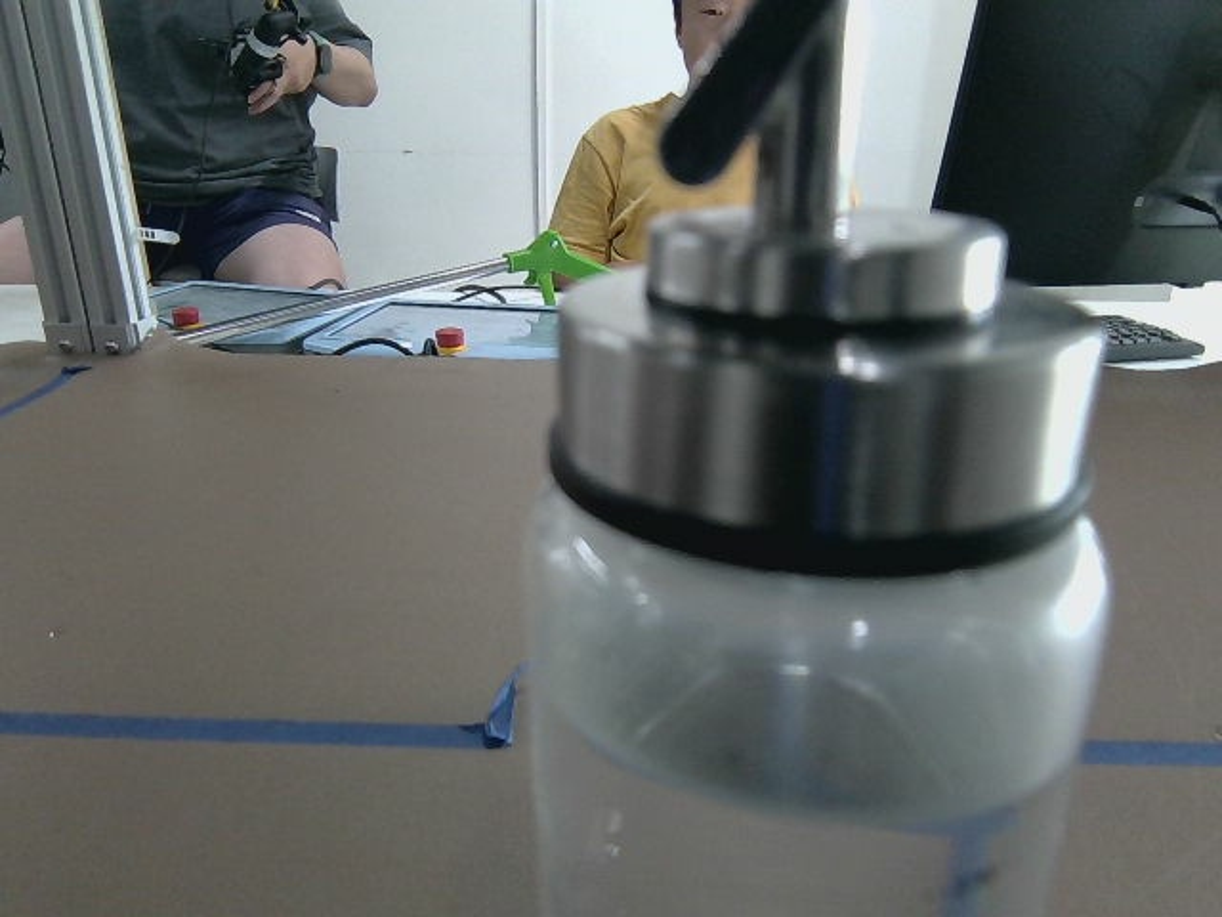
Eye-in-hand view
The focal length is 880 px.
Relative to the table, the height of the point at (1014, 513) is 14.4 centimeters.
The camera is 18.7 centimeters above the table.
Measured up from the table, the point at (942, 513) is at 14.7 centimeters.
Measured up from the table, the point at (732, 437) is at 15.7 centimeters.
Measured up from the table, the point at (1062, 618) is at 12.6 centimeters.
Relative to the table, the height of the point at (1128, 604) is 0.0 centimeters.
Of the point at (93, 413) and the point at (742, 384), the point at (742, 384) is higher.
